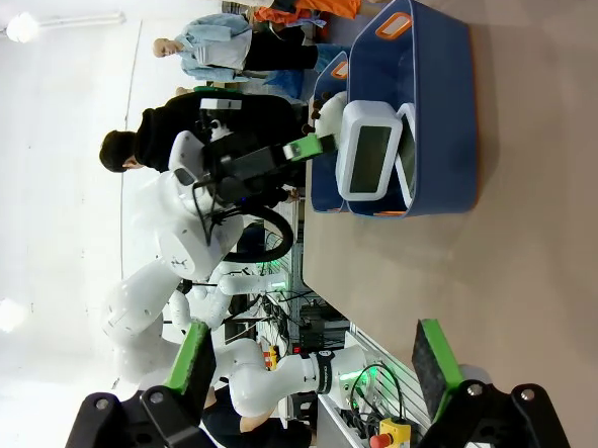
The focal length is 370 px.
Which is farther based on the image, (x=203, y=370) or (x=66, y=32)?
(x=66, y=32)

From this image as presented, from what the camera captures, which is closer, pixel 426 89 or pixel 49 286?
pixel 426 89

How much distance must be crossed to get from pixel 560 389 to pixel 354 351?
80.9cm

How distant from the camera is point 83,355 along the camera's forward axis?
152.33 inches

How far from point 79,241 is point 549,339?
15.195 feet

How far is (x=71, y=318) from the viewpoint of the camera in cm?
383.9

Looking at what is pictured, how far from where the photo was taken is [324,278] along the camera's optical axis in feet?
3.159

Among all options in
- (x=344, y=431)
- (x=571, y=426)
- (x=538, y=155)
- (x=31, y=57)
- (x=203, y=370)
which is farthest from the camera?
(x=31, y=57)

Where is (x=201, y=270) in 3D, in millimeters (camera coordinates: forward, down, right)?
(525, 68, -143)

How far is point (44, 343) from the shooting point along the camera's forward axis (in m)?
3.699

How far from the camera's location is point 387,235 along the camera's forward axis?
0.631 meters

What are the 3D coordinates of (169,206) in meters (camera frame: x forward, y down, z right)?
(0.509, -0.025, -0.188)

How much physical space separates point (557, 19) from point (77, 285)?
477.9 centimetres

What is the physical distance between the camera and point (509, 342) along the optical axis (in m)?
0.334

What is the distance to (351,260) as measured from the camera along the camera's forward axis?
0.782 meters

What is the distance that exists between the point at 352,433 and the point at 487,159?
0.926m

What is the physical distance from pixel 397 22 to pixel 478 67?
0.451 feet

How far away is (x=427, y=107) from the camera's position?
1.194ft

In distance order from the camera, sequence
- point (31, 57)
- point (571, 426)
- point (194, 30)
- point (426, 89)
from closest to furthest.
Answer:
point (571, 426), point (426, 89), point (194, 30), point (31, 57)

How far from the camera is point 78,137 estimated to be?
385.5 centimetres

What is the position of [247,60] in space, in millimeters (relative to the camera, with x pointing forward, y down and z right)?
(2481, -1199, -378)

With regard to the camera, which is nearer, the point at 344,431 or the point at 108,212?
the point at 344,431

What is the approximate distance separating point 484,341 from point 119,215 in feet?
14.432
